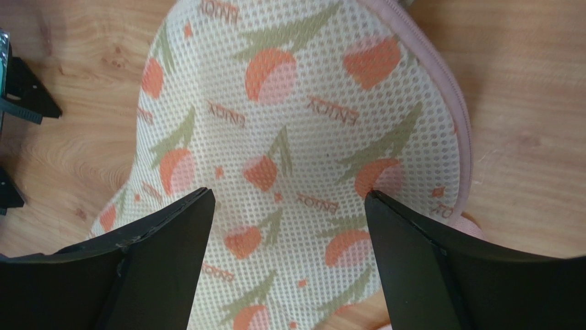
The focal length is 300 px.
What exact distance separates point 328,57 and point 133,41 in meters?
0.181

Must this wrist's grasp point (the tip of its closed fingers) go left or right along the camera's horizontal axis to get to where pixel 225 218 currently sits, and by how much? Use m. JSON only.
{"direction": "left", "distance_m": 0.033}

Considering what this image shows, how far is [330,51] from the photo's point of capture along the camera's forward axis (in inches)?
4.57

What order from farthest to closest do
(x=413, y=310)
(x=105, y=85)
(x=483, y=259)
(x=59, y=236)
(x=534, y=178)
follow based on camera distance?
1. (x=59, y=236)
2. (x=105, y=85)
3. (x=534, y=178)
4. (x=413, y=310)
5. (x=483, y=259)

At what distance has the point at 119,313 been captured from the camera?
7.2 centimetres

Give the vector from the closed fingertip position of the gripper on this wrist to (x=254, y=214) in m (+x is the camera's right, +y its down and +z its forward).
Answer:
(-0.017, 0.009, 0.005)

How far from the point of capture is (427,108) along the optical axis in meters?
0.120

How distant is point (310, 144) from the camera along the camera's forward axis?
5.25 inches

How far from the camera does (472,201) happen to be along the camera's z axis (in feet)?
0.504

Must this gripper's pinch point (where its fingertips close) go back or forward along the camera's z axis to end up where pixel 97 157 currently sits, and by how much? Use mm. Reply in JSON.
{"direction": "forward", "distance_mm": 123}

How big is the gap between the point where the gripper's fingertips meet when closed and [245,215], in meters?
0.025

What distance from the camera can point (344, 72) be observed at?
4.66 inches

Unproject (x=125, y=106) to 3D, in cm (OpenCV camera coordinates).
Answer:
(-13.6, -4.8, 24.3)

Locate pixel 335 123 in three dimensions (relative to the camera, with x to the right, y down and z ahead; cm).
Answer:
(2.0, -1.7, 12.7)

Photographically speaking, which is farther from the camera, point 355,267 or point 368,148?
point 355,267

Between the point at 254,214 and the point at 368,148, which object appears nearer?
the point at 368,148

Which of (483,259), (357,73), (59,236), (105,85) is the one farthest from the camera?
(59,236)

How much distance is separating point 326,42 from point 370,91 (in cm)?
2.6

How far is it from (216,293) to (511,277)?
15.8 cm

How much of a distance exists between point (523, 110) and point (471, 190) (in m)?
0.044

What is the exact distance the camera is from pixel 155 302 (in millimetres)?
90

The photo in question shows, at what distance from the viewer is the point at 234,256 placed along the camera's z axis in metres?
0.164

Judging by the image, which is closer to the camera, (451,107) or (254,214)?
(451,107)

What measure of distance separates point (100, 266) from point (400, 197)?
0.400 ft

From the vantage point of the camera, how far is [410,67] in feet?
0.372

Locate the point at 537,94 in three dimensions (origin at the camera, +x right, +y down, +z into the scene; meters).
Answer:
(0.114, -0.032, 0.134)

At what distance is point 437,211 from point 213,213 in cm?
11.4
